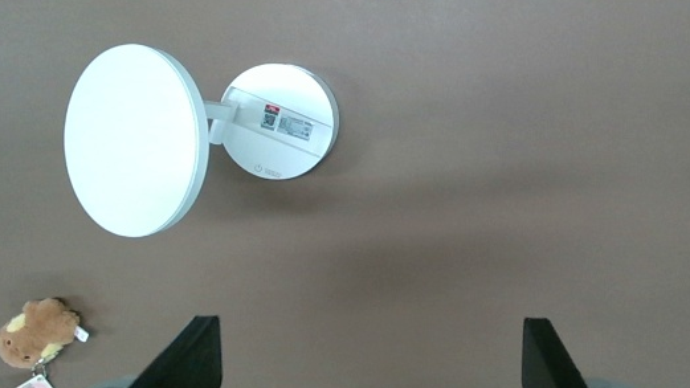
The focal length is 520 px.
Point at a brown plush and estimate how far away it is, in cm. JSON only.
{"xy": [37, 334], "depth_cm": 54.9}
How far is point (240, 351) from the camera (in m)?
0.58
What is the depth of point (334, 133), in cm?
52.5
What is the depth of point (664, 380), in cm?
57.0
